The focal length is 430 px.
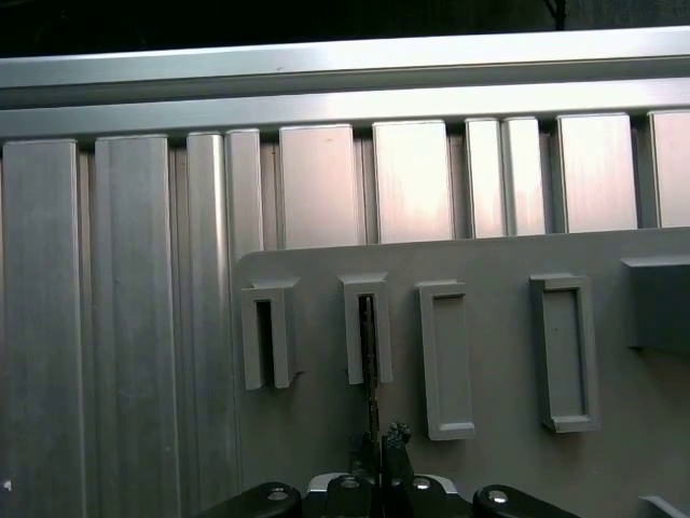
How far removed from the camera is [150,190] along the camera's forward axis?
0.180m

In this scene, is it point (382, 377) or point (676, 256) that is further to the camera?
point (676, 256)

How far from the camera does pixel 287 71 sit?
180mm

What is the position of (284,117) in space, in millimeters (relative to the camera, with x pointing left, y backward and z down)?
(25, -180, -62)

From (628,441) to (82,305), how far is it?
0.761ft

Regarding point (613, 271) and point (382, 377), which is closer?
point (382, 377)

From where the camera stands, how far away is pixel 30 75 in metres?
0.180

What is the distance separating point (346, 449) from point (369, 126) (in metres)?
0.134

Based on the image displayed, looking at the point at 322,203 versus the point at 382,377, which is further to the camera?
the point at 322,203

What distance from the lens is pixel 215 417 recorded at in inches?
6.95

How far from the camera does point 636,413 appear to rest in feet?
0.565

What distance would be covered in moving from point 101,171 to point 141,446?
117 millimetres

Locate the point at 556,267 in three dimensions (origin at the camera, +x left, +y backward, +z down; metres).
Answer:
(-0.087, -0.173, 0.001)

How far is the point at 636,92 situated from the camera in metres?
0.182

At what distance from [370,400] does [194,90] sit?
0.147 m

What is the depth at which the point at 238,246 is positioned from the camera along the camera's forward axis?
0.585 feet

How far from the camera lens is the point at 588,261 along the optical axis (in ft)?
0.568

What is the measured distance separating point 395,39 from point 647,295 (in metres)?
0.143

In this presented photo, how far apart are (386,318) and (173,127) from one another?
0.393 ft

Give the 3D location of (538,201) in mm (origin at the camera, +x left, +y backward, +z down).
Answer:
(-82, -180, -27)

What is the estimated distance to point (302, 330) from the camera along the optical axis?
17.1cm
